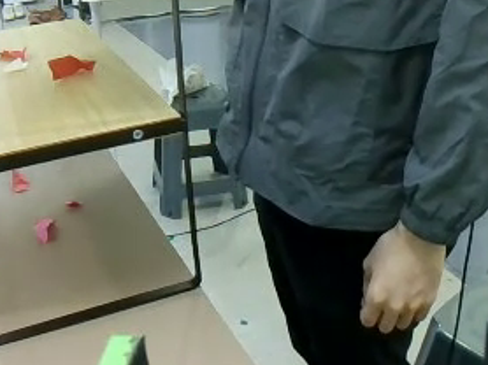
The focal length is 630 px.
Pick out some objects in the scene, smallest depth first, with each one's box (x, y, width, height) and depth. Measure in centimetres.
red paper scrap: [47, 56, 48, 25], 57.3 cm
red paper scrap: [33, 219, 23, 25], 61.5 cm
gray plastic stool: [153, 86, 95, 133], 230.0 cm

